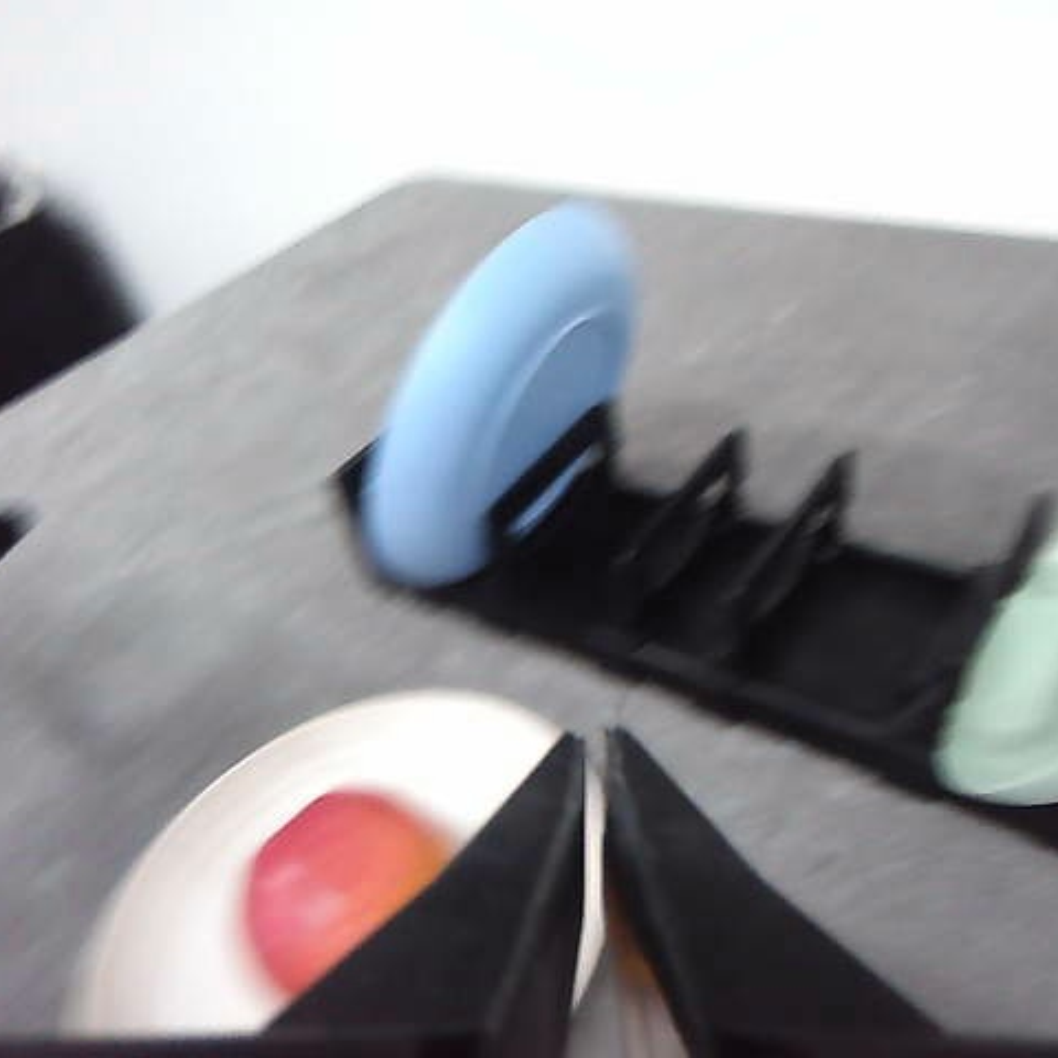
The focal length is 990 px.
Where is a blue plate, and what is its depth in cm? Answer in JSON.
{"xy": [521, 351], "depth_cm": 43.2}
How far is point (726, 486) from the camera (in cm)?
51.6
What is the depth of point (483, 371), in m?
0.417
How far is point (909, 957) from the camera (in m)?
0.355
